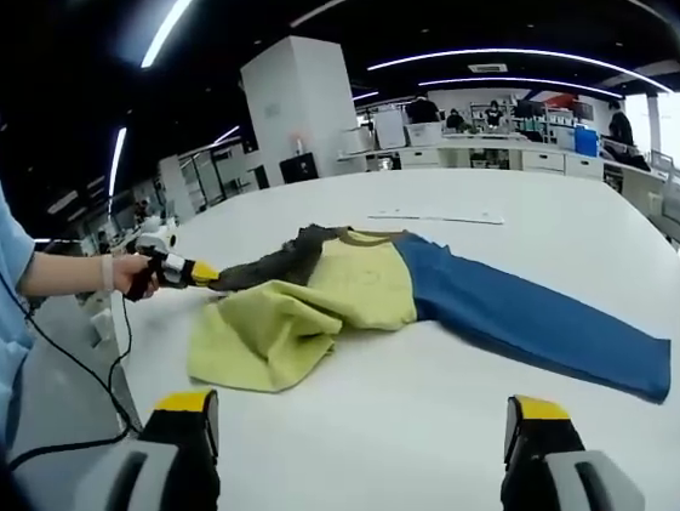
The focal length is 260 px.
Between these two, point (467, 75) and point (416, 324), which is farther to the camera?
point (467, 75)

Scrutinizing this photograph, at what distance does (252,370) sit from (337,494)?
15.0 cm

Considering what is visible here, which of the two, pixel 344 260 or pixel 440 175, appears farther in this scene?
pixel 440 175

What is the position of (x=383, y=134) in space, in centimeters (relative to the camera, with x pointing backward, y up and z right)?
(-217.4, 113.8, 38.7)

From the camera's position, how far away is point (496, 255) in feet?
1.031

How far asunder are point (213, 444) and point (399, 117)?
2432mm

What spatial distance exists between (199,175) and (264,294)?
5988 mm

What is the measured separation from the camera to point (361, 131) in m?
2.345

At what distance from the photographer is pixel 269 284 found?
253 mm

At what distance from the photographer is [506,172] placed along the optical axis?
2.429 ft

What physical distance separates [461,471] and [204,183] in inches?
243.18

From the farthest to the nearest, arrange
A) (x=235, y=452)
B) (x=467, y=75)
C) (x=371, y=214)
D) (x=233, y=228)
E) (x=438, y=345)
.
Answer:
(x=467, y=75)
(x=233, y=228)
(x=371, y=214)
(x=438, y=345)
(x=235, y=452)

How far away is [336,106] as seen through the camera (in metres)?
2.619

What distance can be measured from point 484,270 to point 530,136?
16.296ft

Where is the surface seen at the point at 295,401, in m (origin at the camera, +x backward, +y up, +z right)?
(-0.193, -0.124, -0.041)

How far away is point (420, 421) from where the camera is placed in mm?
150

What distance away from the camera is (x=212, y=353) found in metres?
0.259

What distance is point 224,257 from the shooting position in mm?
570

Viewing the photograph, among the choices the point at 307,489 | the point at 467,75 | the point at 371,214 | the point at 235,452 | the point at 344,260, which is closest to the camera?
the point at 307,489

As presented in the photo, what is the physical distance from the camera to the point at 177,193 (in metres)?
4.888

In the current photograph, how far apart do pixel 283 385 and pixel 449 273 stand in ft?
0.748

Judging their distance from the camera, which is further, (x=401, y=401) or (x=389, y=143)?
(x=389, y=143)

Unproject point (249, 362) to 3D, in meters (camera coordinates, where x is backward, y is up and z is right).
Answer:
(-0.239, -0.109, -0.097)
